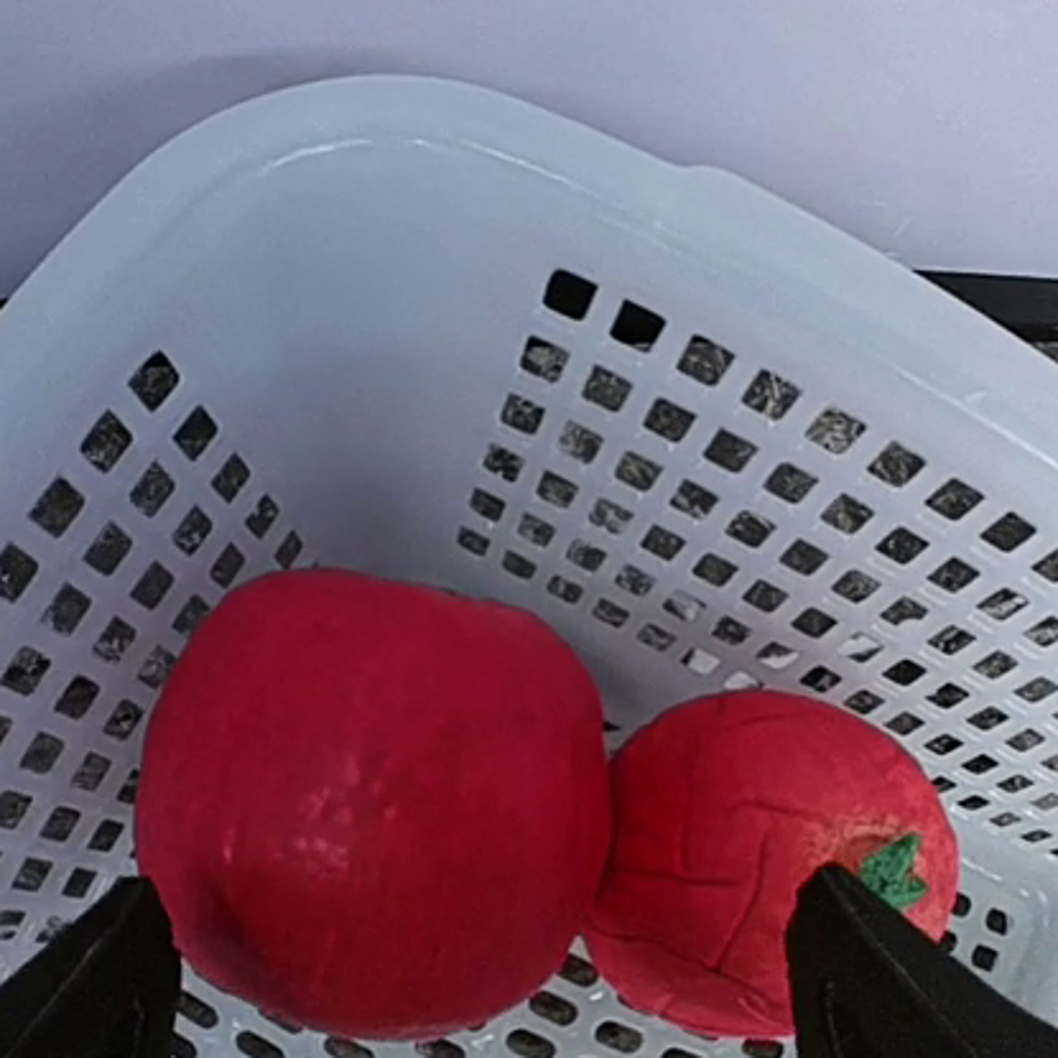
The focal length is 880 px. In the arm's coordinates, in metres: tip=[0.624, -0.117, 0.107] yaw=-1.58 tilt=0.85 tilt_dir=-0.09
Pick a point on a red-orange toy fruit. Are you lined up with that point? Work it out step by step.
Red-orange toy fruit: pixel (376, 804)
Spot straight below the gripper: (481, 920)
Error right in the image ≈ -0.013 m
Error up in the image ≈ 0.015 m
Image right, in the arm's axes = (cos(yaw), sin(yaw)) = (cos(-1.58), sin(-1.58)) = (-0.009, -1.000)
Image up, in the arm's axes = (-sin(yaw), cos(yaw)) = (1.000, -0.009)
Move = error right × image right + error up × image up = -0.013 × (-0.009, -1.000) + 0.015 × (1.000, -0.009) = (0.015, 0.013) m
Goal = tip + move = (0.624, -0.117) + (0.015, 0.013) = (0.639, -0.104) m
Distance to move = √(0.015² + 0.013²) = 0.01985 m
Lined up (within 0.02 m)? 0.01985 < 0.02, so yes
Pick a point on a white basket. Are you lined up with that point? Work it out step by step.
White basket: pixel (291, 355)
Spot straight below the gripper: (481, 920)
Error right in the image ≈ -0.027 m
Error up in the image ≈ 0.078 m
Image right, in the arm's axes = (cos(yaw), sin(yaw)) = (cos(-1.58), sin(-1.58)) = (-0.009, -1.000)
Image up, in the arm's axes = (-sin(yaw), cos(yaw)) = (1.000, -0.009)
Move = error right × image right + error up × image up = -0.027 × (-0.009, -1.000) + 0.078 × (1.000, -0.009) = (0.078, 0.026) m
Goal = tip + move = (0.624, -0.117) + (0.078, 0.026) = (0.702, -0.091) m
Distance to move = √(0.078² + 0.026²) = 0.082 m
Lined up (within 0.02 m)? 0.082 ≥ 0.02, so no
